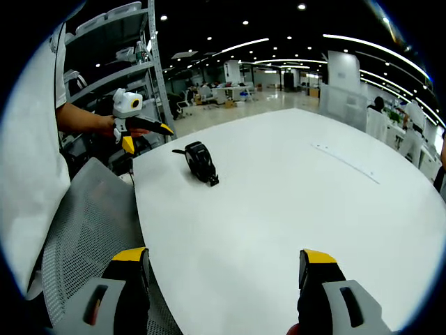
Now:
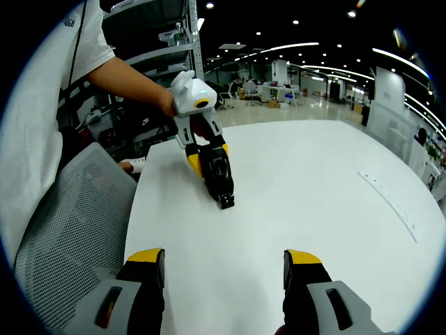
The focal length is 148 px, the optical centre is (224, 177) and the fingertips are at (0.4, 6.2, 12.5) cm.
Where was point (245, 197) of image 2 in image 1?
[224, 189]
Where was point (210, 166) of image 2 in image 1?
[196, 157]
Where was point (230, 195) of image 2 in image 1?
[214, 176]
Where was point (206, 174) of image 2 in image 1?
[194, 164]
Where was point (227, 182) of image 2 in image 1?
[210, 167]
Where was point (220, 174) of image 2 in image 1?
[205, 161]
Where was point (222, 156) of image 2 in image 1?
[204, 149]
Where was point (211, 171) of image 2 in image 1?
[198, 160]
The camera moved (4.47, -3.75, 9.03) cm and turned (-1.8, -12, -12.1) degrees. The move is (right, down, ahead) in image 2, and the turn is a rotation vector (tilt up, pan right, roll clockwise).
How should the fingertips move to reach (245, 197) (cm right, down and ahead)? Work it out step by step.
In image 1: (224, 189)
Lens distortion: small
Corrected for the turn = (224, 189) rotated by (1.8, 12, 12.1) degrees = (253, 188)
Disparity in y = 188 - 197 = -9 px, too small to triangulate
Depth by eye ≈ 27.4 cm
Right of the camera = (x - centre x) * depth / focal length = (245 - 224) * 27.4 / 148 = 3.9 cm
Down from the camera = (y - centre y) * depth / focal length = (197 - 177) * 27.4 / 148 = 3.7 cm
From the fingertips = (right, down, depth) - fingertips = (3.9, 3.7, 27.4) - (0.4, 6.2, 12.5) = (3.5, -2.5, 14.9) cm
If I closed now, would that point be between the fingertips? no
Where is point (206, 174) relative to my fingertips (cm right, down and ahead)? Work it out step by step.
In image 1: (194, 164)
Lens distortion: small
Corrected for the turn = (194, 164) rotated by (1.8, 12, 12.1) degrees = (229, 157)
Disparity in x = 229 - 206 = 23 px
Pixels from centre = 229 - 224 = 5 px
Depth = (focal length * move right - pixels from centre * move ahead) / disparity = (148 * 4.47 - 5 * 9.03) / 23 = (661.56 - 45.15) / 23 = 616.41 / 23 = 26.8 cm
Right of the camera = (x - centre x) * depth / focal length = (206 - 224) * 26.8 / 148 = -3.3 cm
Down from the camera = (y - centre y) * depth / focal length = (174 - 177) * 26.8 / 148 = -0.5 cm
From the fingertips = (right, down, depth) - fingertips = (-3.3, -0.5, 26.8) - (0.4, 6.2, 12.5) = (-3.7, -6.7, 14.3) cm
If I closed now, would that point be between the fingertips? no
